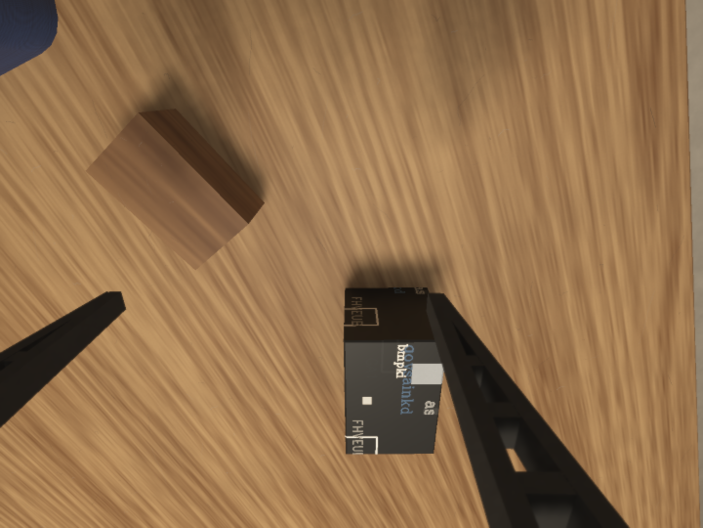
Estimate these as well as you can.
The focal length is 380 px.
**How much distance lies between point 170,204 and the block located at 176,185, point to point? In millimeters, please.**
9 mm

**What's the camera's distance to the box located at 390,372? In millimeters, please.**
169 mm

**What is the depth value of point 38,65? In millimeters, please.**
161 mm

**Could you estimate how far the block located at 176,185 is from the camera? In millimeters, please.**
150 mm

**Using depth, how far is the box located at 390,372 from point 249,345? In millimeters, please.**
94 mm

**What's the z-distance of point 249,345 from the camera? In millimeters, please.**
223 mm

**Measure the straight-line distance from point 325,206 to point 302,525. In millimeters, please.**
257 mm

